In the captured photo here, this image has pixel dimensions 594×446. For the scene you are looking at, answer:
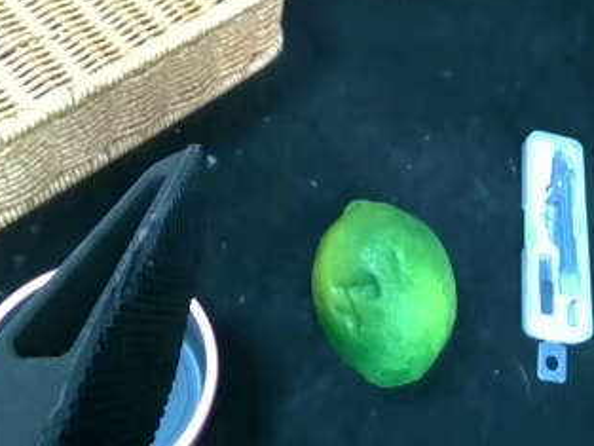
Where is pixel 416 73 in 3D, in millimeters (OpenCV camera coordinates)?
(77, -96, 379)

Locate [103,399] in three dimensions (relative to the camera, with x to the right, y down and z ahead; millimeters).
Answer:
(-23, 22, 82)

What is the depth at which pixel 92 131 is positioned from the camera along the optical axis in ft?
1.00

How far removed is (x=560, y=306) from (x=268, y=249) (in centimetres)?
16.0

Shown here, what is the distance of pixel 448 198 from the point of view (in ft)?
1.14

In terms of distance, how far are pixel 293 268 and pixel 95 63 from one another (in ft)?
0.51

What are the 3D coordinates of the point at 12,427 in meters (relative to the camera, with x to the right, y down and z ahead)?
(-0.030, 0.021, 0.071)

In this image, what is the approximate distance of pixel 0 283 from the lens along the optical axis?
304 millimetres

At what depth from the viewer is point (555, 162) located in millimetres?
353

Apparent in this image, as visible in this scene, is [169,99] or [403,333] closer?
[403,333]

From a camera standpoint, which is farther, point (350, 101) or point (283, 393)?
point (350, 101)

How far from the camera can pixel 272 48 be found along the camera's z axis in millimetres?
359

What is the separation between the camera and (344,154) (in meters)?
0.35

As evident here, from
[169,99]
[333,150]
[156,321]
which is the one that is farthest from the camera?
[333,150]

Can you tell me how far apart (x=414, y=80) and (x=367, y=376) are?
0.19 meters

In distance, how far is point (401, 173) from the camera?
34.9cm

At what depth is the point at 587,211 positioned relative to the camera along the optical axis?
0.35 meters

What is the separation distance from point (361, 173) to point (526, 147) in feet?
0.35

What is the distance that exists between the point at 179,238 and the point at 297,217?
226 mm

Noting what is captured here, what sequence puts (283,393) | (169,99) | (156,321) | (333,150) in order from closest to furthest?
(156,321) → (283,393) → (169,99) → (333,150)

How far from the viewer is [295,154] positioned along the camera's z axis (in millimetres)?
347

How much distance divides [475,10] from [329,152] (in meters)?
0.16
